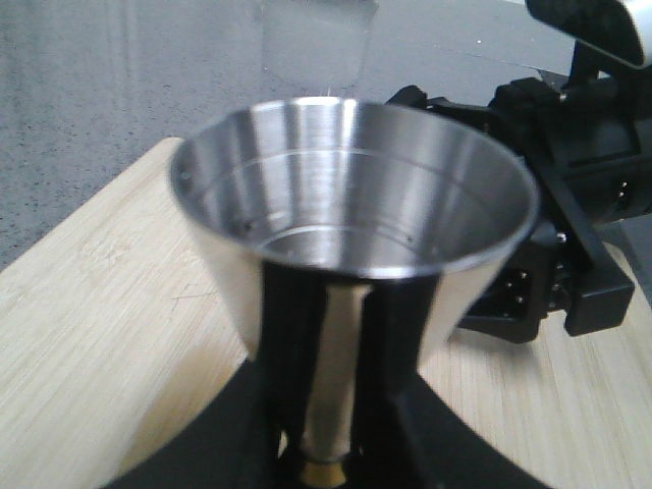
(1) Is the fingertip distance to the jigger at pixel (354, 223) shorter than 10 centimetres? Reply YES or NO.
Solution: YES
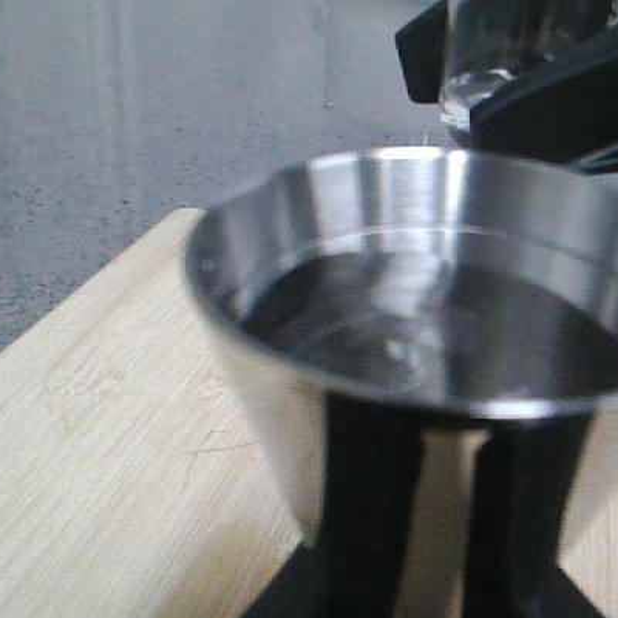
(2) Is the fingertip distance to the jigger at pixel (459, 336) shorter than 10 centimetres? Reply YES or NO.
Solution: YES
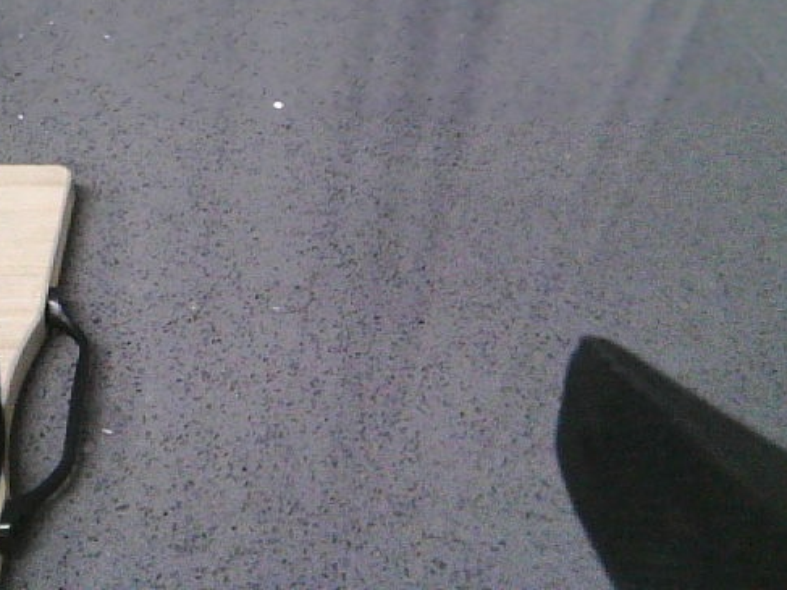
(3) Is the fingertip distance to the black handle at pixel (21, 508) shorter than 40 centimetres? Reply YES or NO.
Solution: YES
